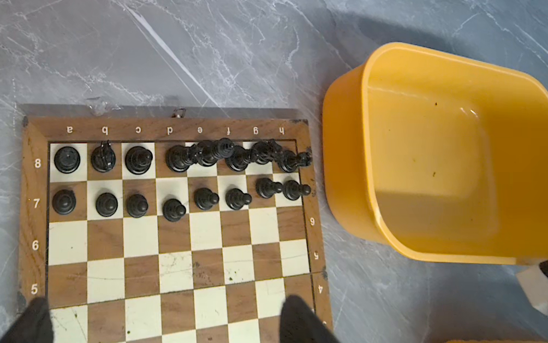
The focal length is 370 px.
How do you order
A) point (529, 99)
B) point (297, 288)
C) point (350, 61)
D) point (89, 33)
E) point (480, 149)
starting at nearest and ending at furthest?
point (89, 33) < point (297, 288) < point (350, 61) < point (529, 99) < point (480, 149)

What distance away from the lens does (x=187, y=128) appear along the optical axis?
287 mm

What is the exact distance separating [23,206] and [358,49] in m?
0.350

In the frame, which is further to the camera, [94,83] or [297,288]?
[297,288]

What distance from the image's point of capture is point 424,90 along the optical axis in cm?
43.8

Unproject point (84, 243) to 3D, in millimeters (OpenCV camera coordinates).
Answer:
(-130, 48, 239)

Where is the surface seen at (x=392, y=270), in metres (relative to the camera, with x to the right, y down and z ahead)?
(0.102, 0.082, 0.408)

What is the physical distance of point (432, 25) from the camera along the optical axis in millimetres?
479

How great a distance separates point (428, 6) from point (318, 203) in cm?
28.5

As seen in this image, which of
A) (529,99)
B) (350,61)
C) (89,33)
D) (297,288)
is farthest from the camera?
(529,99)

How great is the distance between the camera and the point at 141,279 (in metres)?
0.260

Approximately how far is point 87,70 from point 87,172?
78 mm

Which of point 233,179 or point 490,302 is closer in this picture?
point 233,179

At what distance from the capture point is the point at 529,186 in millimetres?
466

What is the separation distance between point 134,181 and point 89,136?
0.149 feet

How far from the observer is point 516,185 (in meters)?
0.475

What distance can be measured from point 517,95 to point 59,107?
1.468ft

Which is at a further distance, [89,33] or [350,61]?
[350,61]

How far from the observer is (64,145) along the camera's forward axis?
234 mm

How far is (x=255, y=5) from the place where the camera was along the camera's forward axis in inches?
13.77

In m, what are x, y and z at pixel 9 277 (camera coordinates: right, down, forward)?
(-0.178, 0.070, 0.225)

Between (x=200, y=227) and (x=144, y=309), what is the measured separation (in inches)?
2.62

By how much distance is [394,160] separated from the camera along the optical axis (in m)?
0.418
